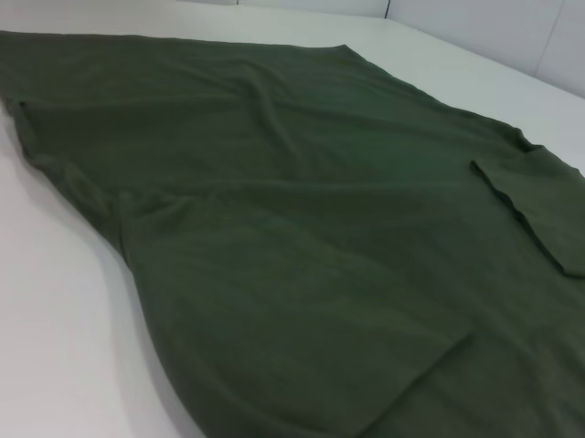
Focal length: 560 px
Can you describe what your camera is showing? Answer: A dark green piece of fabric is spread out with some folds and creases on a smooth white surface.
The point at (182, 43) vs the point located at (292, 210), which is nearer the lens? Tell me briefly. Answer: That would be the point located at (292, 210).
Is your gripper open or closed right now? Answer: I can't tell, because my gripper's fingers aren't clearly visible in this view.
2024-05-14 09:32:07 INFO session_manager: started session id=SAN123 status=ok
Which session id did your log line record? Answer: The session id recorded is SAN123.
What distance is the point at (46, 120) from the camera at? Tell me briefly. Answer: Roughly 443mm from the viewpoint.
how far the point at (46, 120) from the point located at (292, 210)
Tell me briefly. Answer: My estimate is 213mm.
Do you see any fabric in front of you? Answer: Yes, there is.
